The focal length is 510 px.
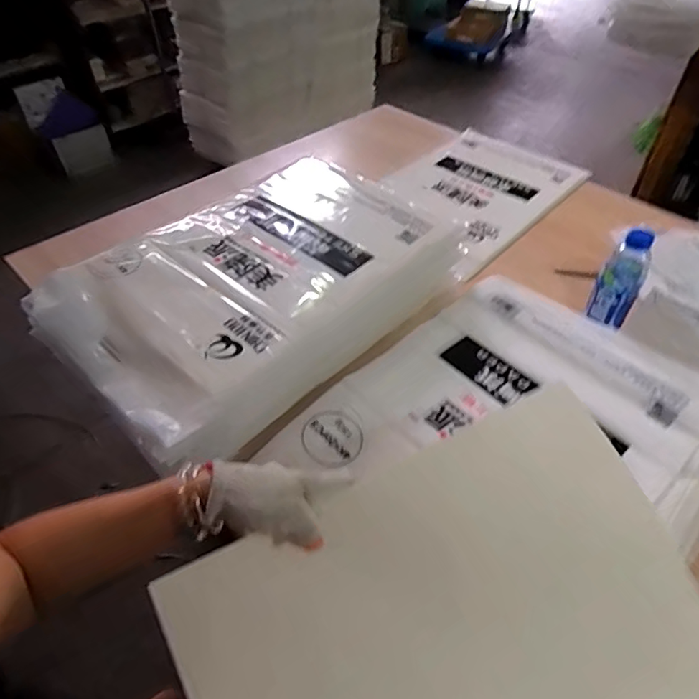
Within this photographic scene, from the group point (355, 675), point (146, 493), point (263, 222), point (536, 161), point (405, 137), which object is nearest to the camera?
point (146, 493)

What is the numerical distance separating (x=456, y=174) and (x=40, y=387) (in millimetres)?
1442

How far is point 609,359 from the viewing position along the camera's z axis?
0.772 m

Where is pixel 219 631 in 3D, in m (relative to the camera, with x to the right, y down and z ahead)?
(-0.133, 0.290, 0.526)

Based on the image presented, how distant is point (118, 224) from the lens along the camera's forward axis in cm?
117.2

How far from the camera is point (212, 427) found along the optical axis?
0.609m

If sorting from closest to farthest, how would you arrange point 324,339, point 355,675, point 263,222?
point 355,675 < point 324,339 < point 263,222

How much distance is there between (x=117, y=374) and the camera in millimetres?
662

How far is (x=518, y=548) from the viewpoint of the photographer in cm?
54.5

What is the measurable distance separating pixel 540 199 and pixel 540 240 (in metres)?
0.173

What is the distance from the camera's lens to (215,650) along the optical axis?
0.521 meters

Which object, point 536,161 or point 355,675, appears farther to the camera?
point 536,161

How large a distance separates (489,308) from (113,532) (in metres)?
0.630

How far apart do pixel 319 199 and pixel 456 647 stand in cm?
81.9

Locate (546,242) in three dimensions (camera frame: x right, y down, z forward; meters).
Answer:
(0.423, -0.229, 1.099)

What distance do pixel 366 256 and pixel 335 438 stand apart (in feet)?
0.957

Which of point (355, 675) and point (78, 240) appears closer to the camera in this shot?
point (355, 675)

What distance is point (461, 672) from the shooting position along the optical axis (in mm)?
515

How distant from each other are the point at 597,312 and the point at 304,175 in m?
0.602

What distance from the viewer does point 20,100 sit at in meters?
2.291

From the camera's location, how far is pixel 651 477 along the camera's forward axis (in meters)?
0.648

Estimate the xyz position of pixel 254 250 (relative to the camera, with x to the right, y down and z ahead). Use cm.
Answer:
(-15.1, -15.8, 81.4)

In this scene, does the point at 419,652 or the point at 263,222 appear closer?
the point at 419,652
